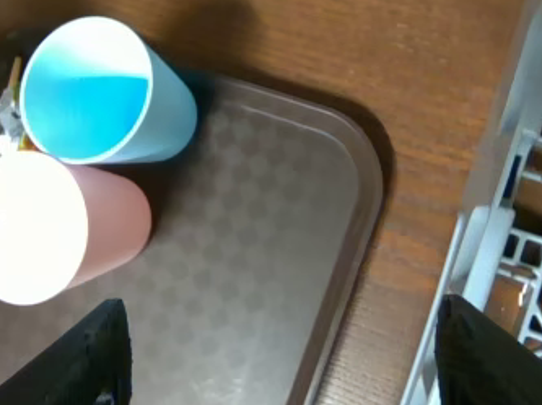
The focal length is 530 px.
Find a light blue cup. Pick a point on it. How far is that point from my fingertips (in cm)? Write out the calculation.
Where the fingertips would meet: pixel (286, 342), depth: about 9.5 cm
Light blue cup: pixel (106, 104), depth: about 32.2 cm
Forward = object depth - fingertip depth = 32.2 - 9.5 = 22.7 cm
Right of the fingertips: about -11.1 cm
Down from the fingertips: about -6.2 cm
Total distance = sqrt(forward^2 + right^2 + down^2) = sqrt(22.7^2 + (-11.1)^2 + (-6.2)^2) = 26.0 cm
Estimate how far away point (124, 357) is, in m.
0.10
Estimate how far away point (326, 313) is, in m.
0.30
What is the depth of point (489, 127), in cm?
28.5
